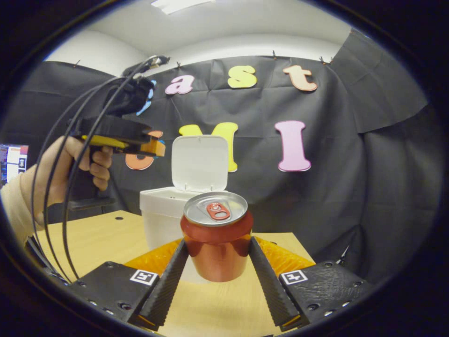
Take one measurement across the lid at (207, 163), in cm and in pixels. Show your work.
Actual span ≈ 19.1 cm
Opposite edges: (171, 163), (228, 163)
Apparent span = 228 − 171 = 57 px
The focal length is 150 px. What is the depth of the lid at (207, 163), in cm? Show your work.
Depth = focal length × actual span / apparent span = 150 × 19.1 / 57 = 50.3 cm
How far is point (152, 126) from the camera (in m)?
0.907
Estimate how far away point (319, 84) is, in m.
0.597
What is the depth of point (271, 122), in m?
0.715
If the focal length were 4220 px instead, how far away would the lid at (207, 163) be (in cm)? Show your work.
Depth = focal length × actual span / apparent span = 4220 × 19.1 / 57 = 1414.1 cm
